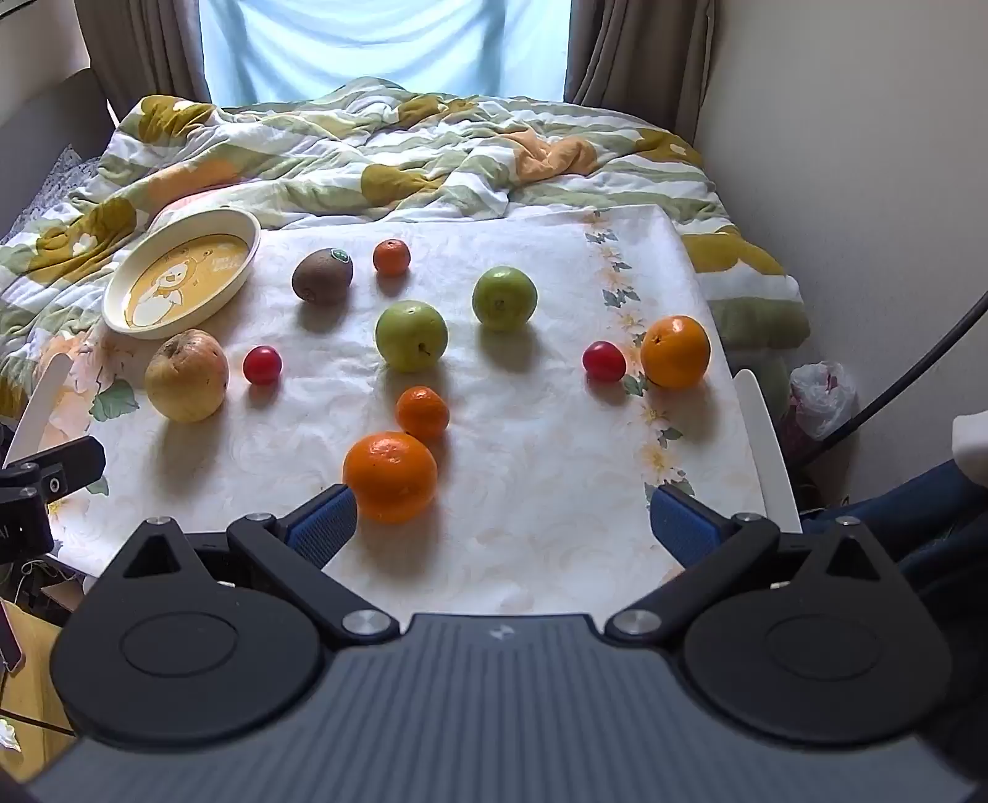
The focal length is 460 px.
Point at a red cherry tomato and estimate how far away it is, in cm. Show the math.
Location: (605, 364)
Edges: (582, 361), (625, 361)
Size in the image = 625 - 582 = 43 px
Physical size: about 3.3 cm
Depth = focal length * physical size / size in the image = 460 * 3.3 / 43 = 35.3 cm
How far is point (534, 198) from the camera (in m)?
0.86
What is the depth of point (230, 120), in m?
0.86
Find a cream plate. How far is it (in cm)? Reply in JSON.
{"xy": [190, 266], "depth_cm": 40.9}
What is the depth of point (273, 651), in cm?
4.6
